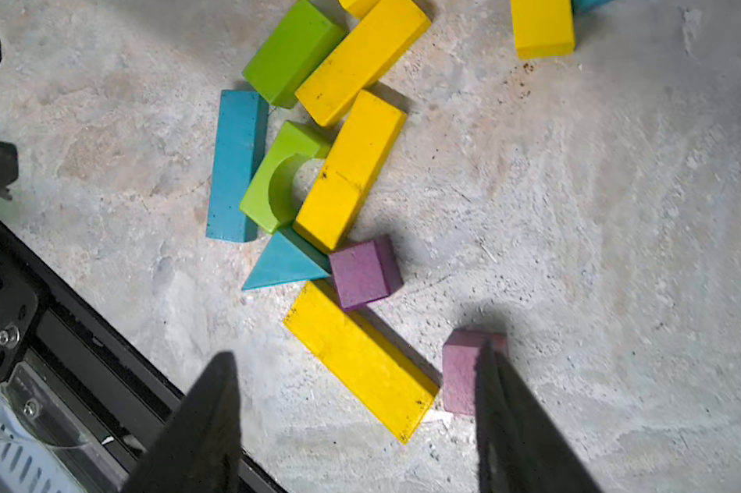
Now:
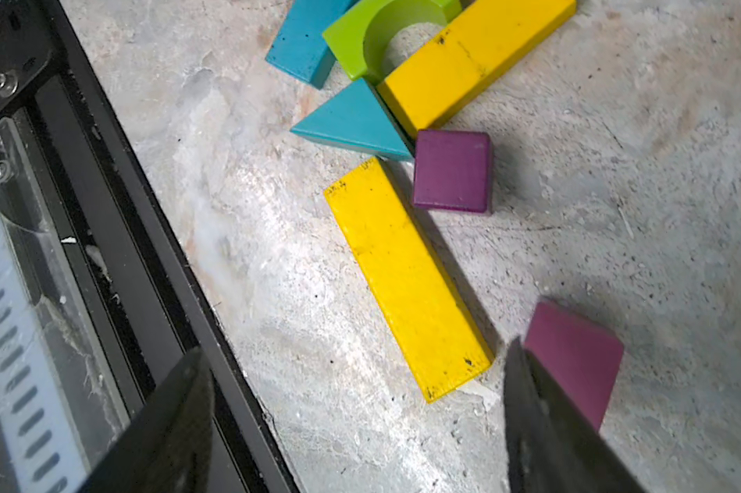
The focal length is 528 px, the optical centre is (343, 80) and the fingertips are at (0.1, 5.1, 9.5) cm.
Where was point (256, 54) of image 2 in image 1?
[198, 230]
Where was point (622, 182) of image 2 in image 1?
[478, 226]
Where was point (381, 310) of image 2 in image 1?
[352, 391]
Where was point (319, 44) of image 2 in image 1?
[240, 214]
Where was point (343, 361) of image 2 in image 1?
[342, 438]
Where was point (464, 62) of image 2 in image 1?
[345, 186]
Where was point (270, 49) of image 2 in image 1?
[207, 224]
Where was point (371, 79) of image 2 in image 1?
[285, 227]
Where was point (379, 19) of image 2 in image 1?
[275, 178]
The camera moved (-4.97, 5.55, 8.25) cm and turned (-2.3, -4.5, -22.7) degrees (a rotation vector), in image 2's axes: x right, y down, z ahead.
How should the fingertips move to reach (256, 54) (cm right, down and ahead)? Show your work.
Match in image 1: (198, 230)
Lens distortion: small, but non-square pixels can throw off triangulation
Depth ~ 29.0 cm
Right of the camera = (x - centre x) * depth / focal length = (256 - 343) * 29.0 / 528 = -4.8 cm
Down from the camera = (y - centre y) * depth / focal length = (54 - 80) * 29.0 / 528 = -1.4 cm
From the fingertips = (right, down, depth) - fingertips = (-4.8, -1.4, 29.0) - (0.1, 5.1, 9.5) = (-4.9, -6.5, 19.5) cm
Between the fingers? no
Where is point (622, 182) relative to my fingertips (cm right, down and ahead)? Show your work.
Match in image 1: (478, 226)
Lens distortion: small
Without the rotation = (478, 226) rotated by (2.3, 4.5, 22.7) degrees = (456, 255)
Shift in x = 456 - 622 = -166 px
Pixels from centre = 456 - 343 = 113 px
Depth = (focal length * move right - pixels from centre * move ahead) / shift = (528 * (-4.97) - 113 * 8.25) / (-166) = (-2624.16 - 932.25) / (-166) = -3556.41 / (-166) = 21.4 cm
Right of the camera ~ 11.3 cm
Down from the camera ~ 3.9 cm
From the fingertips = (right, down, depth) - fingertips = (11.3, 3.9, 21.4) - (0.1, 5.1, 9.5) = (11.2, -1.2, 11.9) cm
Between the fingers? no
